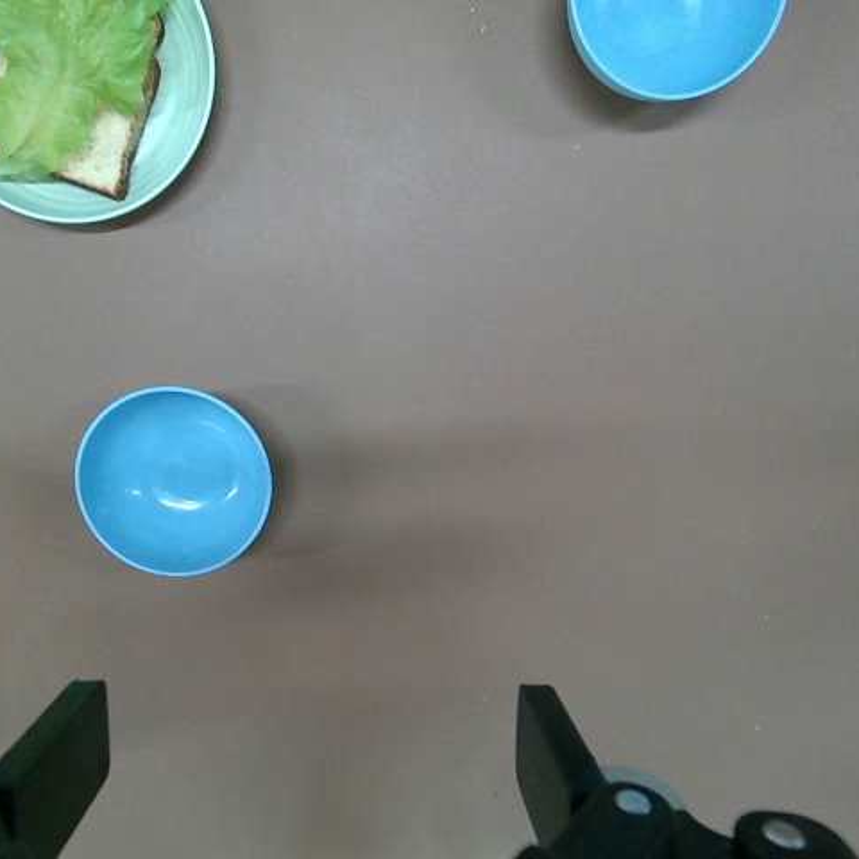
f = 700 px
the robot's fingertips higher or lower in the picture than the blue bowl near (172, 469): Lower.
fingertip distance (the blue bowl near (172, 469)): 14.5 inches.
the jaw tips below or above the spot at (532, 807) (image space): Above.
